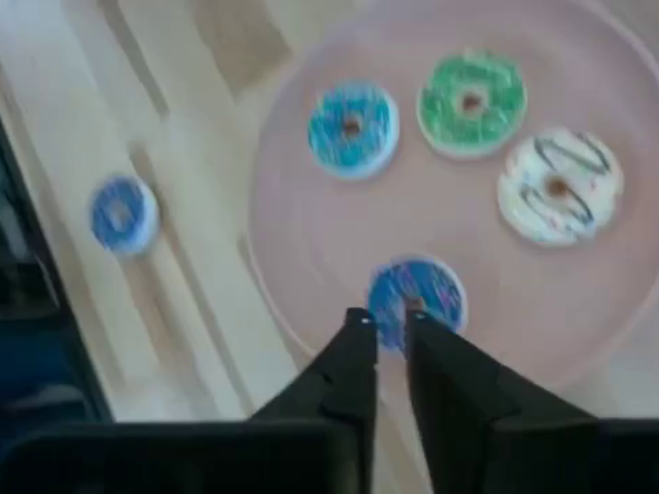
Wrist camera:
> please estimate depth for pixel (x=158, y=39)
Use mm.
Somewhere near 306 mm.
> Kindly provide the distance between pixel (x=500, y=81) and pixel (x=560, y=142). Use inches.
Roughly 1.5 in in a straight line.
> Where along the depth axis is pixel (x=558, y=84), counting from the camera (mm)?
Maybe 195 mm.
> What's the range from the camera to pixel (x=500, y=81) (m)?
0.194 m or so.
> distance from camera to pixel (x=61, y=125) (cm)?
That's 34.1 cm.
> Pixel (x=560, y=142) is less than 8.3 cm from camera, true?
no
